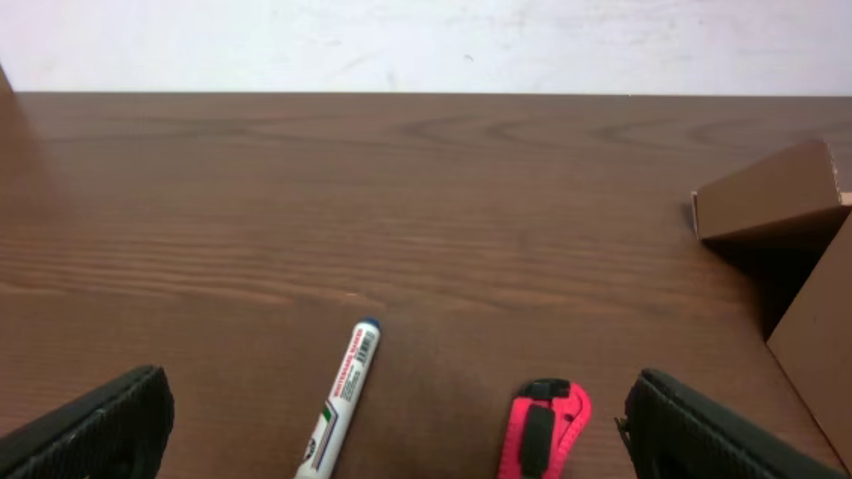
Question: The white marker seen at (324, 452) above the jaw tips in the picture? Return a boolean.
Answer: False.

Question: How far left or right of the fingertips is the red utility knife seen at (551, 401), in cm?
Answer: 8.1cm right.

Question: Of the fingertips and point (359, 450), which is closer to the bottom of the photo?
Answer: Point (359, 450).

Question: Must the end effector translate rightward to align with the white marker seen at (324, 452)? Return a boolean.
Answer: False

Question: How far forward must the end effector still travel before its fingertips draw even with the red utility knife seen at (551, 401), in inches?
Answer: 4.4in.

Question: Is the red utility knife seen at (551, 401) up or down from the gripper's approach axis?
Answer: Down.

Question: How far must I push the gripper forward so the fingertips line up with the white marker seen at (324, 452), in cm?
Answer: 8.4cm.

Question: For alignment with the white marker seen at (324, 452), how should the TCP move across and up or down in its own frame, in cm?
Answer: 3.1cm left, 12.2cm down.

